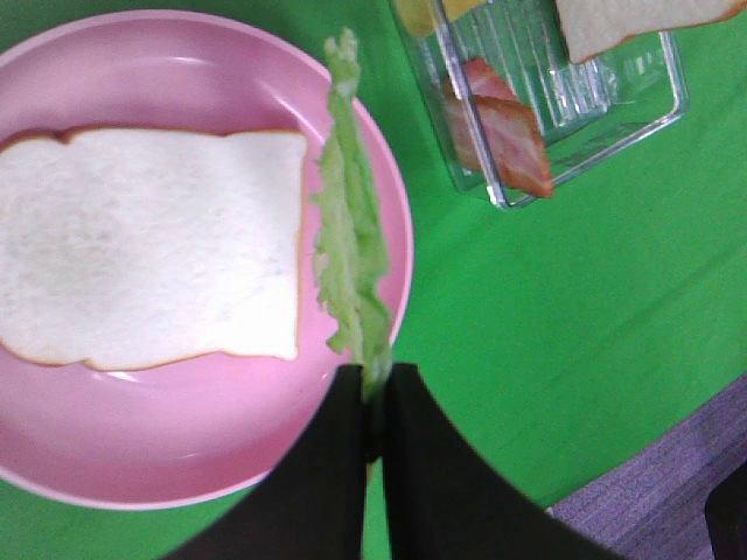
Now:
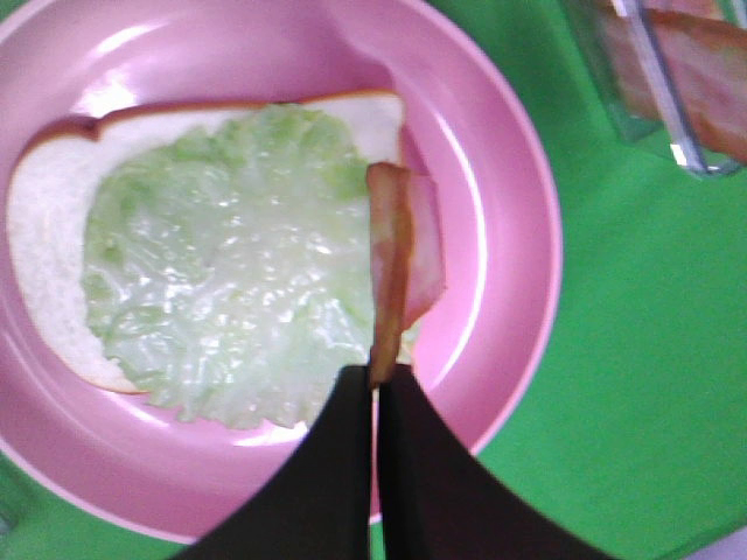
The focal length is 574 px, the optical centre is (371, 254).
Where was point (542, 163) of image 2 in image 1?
[404, 194]
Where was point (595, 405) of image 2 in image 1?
[442, 394]
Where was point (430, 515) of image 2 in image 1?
on the gripper
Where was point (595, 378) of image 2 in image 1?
[442, 372]
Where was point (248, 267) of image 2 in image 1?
[182, 255]
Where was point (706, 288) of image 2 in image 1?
[518, 303]
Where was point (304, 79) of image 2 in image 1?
[231, 118]
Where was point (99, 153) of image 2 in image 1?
[66, 154]
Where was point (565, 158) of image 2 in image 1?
[420, 198]
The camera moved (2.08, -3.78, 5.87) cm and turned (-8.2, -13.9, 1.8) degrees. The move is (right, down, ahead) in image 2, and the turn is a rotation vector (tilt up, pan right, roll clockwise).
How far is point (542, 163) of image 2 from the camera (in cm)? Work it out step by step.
Match in image 1: (404, 194)
Lens distortion: small
Without the rotation = (404, 194) rotated by (8.2, 13.9, -1.8) degrees = (548, 101)
Shift in y = 101 − 163 = -62 px
Pixels from centre = 101 − 254 = -153 px
Depth = (focal length × move down − pixels from centre × move ahead) / shift = (574 × (-3.78) − (-153) × 5.87) / (-62) = (-2169.72 − (-898.11)) / (-62) = -1271.61 / (-62) = 20.5 cm
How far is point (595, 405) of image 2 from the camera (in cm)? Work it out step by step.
Match in image 1: (442, 394)
Lens distortion: small
Without the rotation = (442, 394) rotated by (8.2, 13.9, -1.8) degrees = (591, 310)
Shift in y = 310 − 405 = -95 px
Pixels from centre = 310 − 254 = 56 px
Depth = (focal length × move down − pixels from centre × move ahead) / shift = (574 × (-3.78) − 56 × 5.87) / (-95) = (-2169.72 − 328.72) / (-95) = -2498.44 / (-95) = 26.3 cm
